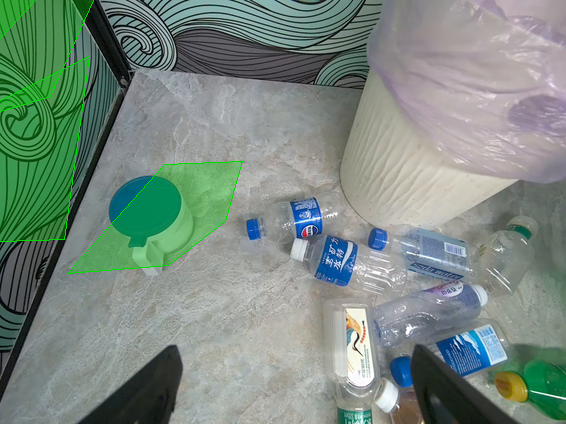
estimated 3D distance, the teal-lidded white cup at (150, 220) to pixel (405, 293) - 384 mm.
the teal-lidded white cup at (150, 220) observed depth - 312 mm.
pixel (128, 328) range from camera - 324 mm.
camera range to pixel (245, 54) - 557 mm.
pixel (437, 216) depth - 339 mm.
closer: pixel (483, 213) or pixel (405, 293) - Pixel (405, 293).
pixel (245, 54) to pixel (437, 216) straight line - 512 mm.
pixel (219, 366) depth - 310 mm.
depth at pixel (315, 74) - 593 mm.
